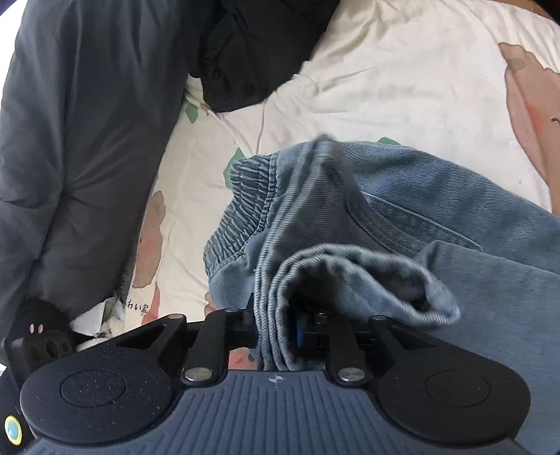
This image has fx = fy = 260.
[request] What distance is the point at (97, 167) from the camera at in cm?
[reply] Around 37.9 cm
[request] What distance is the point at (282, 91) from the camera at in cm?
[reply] Around 29.1 cm
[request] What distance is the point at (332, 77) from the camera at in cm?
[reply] Around 25.5 cm
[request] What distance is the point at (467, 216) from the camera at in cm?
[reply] Around 16.0 cm
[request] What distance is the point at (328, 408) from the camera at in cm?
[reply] Around 4.6 cm
